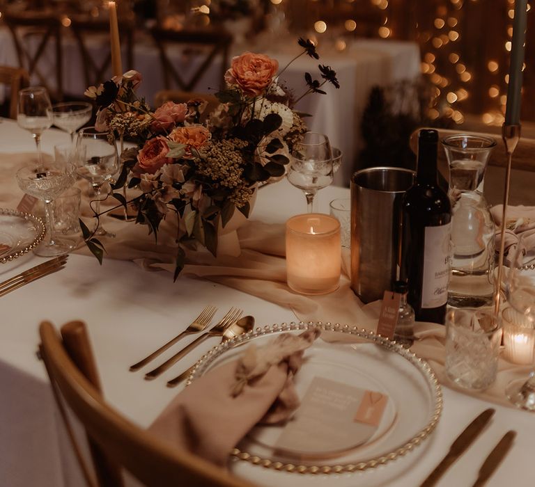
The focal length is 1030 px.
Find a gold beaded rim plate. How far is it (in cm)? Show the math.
Position in the image: (338, 462)
Edge pixels: (190, 374), (439, 416)
Size in the image = sqrt((439 - 190)^2 + (416 - 374)^2) = 253 px
True size ≈ 32.4 cm
Depth = focal length * true size / size in the image = 1030 * 32.4 / 253 = 131.9 cm
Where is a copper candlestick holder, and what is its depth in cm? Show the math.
Position in the image: (509, 149)
Edge pixels: (497, 314), (512, 125)
Size in the image = sqrt((512 - 497)^2 + (314 - 125)^2) = 190 px
True size ≈ 26.5 cm
Depth = focal length * true size / size in the image = 1030 * 26.5 / 190 = 143.7 cm
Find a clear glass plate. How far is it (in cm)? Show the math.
Position in the image: (357, 373)
Edge pixels: (189, 381), (440, 402)
Size in the image = sqrt((440 - 189)^2 + (402 - 381)^2) = 252 px
True size ≈ 34.0 cm
Depth = focal length * true size / size in the image = 1030 * 34.0 / 252 = 139.0 cm
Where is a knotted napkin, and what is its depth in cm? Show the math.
Position in the image: (235, 398)
Edge pixels: (169, 442), (318, 335)
Size in the image = sqrt((318 - 169)^2 + (442 - 335)^2) = 183 px
True size ≈ 23.5 cm
Depth = focal length * true size / size in the image = 1030 * 23.5 / 183 = 132.3 cm
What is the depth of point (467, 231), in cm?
163.4
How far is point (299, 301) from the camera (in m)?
1.644
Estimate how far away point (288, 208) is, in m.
2.101
